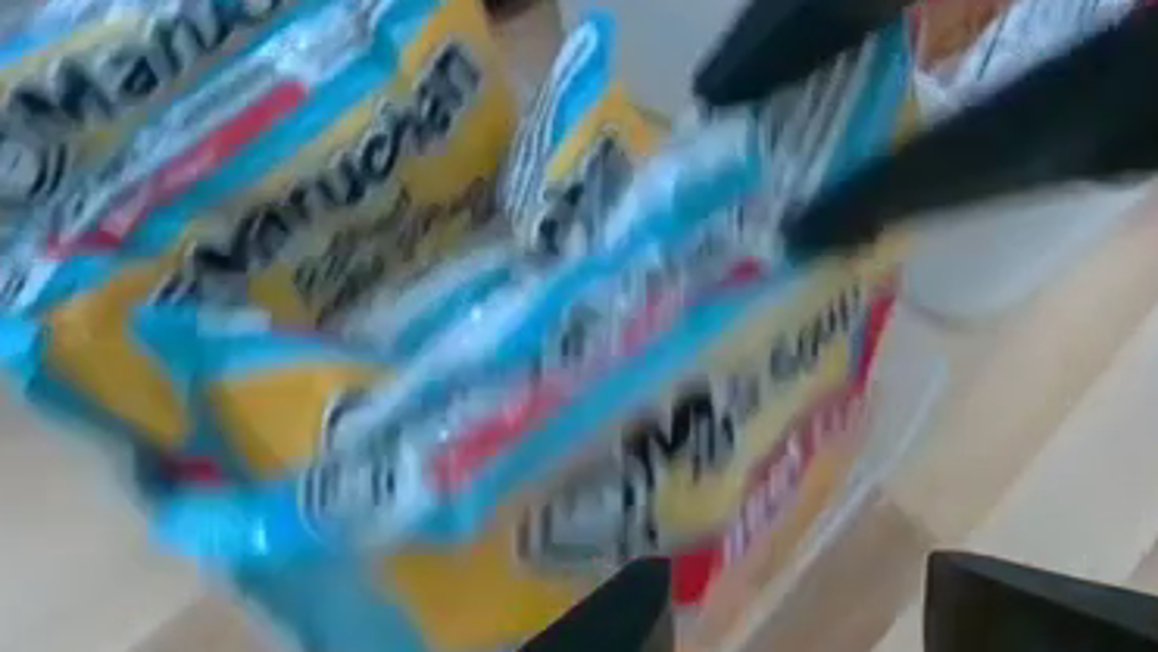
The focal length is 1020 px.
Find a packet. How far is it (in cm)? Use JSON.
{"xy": [298, 188], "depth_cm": 19.4}
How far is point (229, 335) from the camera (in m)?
0.171
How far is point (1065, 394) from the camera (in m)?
0.323
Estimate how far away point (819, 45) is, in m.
0.148
